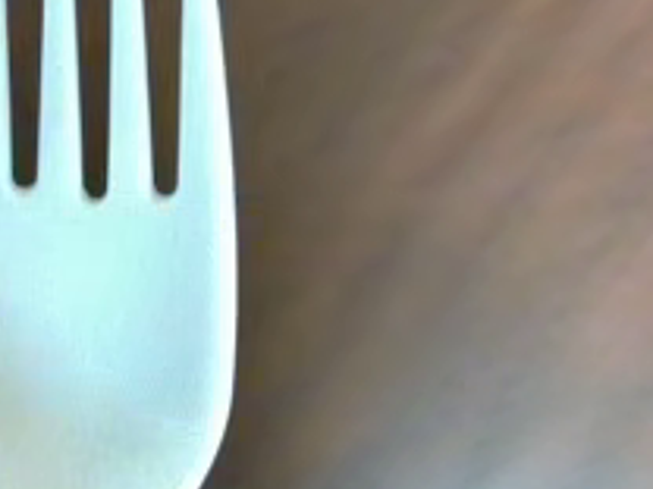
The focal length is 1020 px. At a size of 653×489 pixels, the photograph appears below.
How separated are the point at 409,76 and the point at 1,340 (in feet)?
0.14

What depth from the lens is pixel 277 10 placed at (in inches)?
3.67

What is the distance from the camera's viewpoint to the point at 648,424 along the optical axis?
101 mm

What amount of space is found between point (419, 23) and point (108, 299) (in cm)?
3.6

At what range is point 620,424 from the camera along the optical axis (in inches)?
3.96

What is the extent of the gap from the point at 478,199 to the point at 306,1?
0.02 m

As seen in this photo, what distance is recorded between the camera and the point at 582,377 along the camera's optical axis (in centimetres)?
10.0

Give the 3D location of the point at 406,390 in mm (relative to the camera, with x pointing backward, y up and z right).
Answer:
(-97, -13, 7)

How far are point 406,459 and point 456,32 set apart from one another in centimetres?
3.8

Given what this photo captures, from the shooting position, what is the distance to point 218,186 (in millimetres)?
89

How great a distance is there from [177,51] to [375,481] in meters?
0.04

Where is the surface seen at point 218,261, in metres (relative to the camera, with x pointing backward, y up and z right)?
(-0.088, -0.001, -0.009)

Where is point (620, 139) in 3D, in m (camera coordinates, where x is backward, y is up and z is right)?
(-0.099, 0.009, 0.024)

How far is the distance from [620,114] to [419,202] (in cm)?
1.9

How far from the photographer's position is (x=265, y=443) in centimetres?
9.5

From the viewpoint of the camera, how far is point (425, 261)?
0.317 ft

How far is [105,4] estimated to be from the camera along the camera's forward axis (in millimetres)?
89

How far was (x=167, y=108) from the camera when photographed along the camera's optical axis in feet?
0.29
